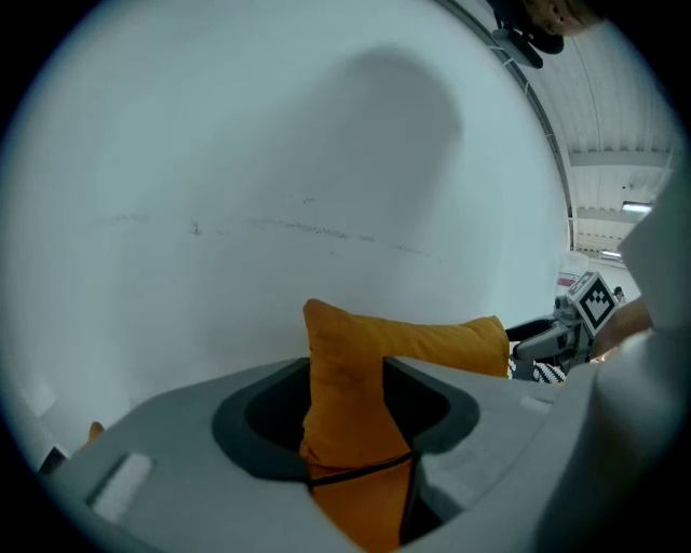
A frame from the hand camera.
Tell me how far into the scene point x=459, y=151 sits, measured from the camera.
About 19.0 centimeters.

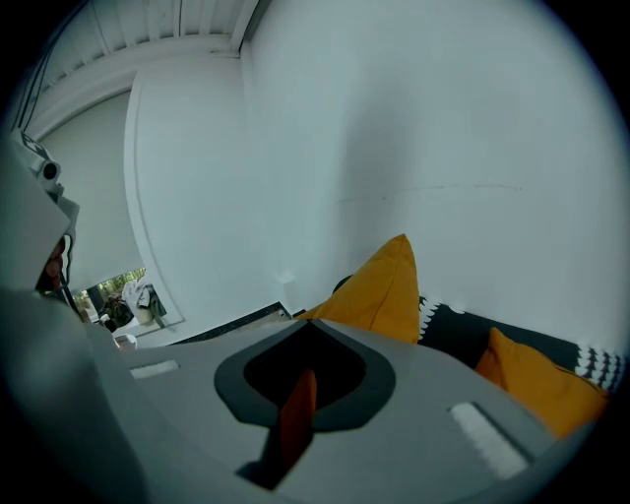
Tell me how far into the scene point x=442, y=190 sits, measured from the camera.
About 25.4 centimeters.

